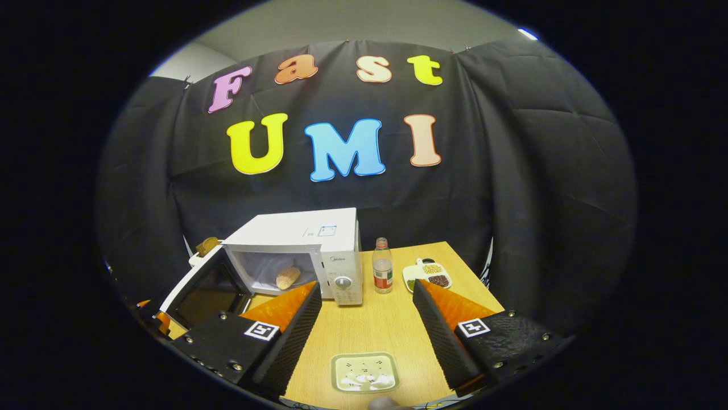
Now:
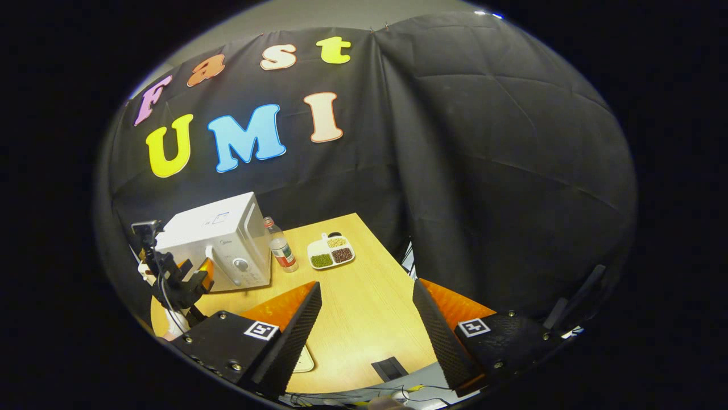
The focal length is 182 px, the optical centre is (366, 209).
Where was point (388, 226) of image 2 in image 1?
[471, 257]
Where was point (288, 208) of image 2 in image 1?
[382, 228]
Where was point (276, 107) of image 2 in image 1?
[378, 123]
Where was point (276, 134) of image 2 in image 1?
[377, 151]
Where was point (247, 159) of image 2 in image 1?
[344, 173]
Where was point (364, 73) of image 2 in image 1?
[457, 98]
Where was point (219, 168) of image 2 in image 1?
[314, 177]
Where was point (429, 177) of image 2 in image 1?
[521, 212]
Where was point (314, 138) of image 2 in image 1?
[414, 161]
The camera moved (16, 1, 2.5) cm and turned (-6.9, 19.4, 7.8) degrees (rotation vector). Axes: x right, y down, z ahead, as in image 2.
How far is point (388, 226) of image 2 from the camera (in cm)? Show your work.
Match in image 1: (471, 257)
Lens distortion: too large to triangulate
Estimated depth ≈ 109.7 cm
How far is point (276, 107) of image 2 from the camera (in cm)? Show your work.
Match in image 1: (378, 123)
Lens distortion: too large to triangulate
Estimated depth ≈ 64.9 cm
